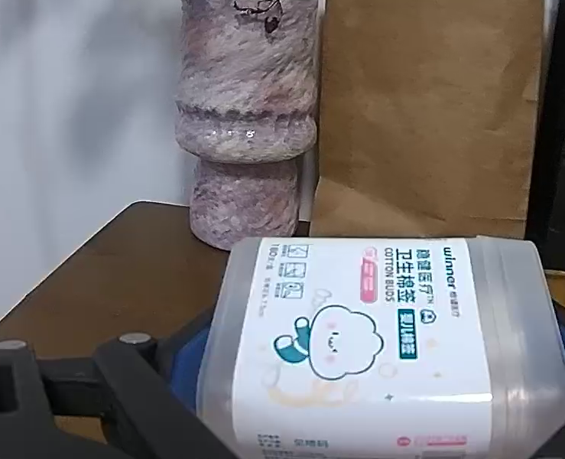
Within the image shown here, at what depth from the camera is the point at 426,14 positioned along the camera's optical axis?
0.470 m

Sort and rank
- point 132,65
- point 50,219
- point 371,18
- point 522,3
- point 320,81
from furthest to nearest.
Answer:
point 50,219 → point 132,65 → point 320,81 → point 371,18 → point 522,3

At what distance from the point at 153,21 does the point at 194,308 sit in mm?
328

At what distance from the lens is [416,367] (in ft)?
0.310

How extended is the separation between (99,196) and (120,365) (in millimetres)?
644

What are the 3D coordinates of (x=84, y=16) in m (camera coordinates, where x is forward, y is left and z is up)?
(0.612, 0.241, 0.239)

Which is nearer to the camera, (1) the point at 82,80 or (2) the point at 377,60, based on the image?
(2) the point at 377,60

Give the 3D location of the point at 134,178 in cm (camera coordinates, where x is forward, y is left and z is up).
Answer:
(67.6, 18.0, 5.8)

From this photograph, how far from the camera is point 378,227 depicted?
0.536 meters

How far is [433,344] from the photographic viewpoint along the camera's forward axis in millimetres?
97

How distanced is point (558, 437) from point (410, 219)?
1.543ft

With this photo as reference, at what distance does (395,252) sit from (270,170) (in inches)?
16.22

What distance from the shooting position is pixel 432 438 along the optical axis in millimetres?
90

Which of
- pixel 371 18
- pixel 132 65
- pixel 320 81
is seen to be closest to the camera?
pixel 371 18

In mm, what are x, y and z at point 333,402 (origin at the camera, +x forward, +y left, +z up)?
(93, -8, -29)

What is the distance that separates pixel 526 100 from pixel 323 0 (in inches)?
8.78

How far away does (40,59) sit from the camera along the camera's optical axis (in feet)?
2.126

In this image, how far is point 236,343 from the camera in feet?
0.337

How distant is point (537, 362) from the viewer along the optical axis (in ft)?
0.300

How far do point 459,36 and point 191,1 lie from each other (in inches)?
9.33

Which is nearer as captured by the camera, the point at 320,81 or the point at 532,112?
the point at 532,112

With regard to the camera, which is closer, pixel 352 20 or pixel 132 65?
pixel 352 20

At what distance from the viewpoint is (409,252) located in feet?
0.371
